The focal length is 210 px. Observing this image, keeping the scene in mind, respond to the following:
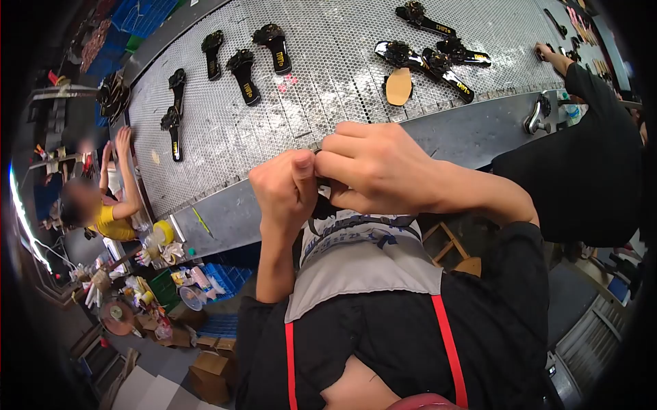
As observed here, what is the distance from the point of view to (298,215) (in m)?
0.227

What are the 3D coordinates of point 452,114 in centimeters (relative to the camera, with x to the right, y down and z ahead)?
(41.3, -28.2, 60.3)

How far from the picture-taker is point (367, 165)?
169 mm

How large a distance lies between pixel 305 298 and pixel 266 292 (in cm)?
13.0

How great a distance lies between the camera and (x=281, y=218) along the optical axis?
0.763 ft

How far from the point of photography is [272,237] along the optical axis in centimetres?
26.9

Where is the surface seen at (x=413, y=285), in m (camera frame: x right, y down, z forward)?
(0.087, 0.097, 0.201)

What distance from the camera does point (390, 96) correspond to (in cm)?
59.7

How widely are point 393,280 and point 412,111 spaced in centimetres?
62.4

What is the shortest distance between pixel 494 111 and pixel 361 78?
528 millimetres

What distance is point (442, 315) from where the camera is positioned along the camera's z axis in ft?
0.535

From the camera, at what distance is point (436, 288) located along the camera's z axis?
0.195 m

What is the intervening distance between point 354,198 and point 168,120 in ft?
2.910

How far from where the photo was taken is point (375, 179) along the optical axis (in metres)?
0.171

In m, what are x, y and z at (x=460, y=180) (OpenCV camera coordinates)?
(0.142, -0.017, 0.201)

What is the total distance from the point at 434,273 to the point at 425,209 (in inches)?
3.55

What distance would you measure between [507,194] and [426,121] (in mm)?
473

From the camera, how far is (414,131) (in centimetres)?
64.1
